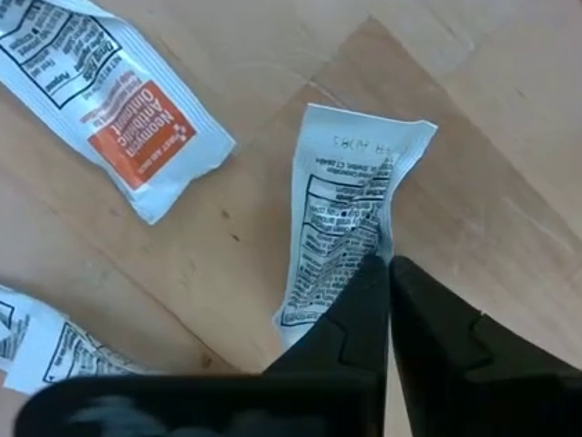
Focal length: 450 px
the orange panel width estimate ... 1.1 cm
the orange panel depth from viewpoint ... 8.1 cm
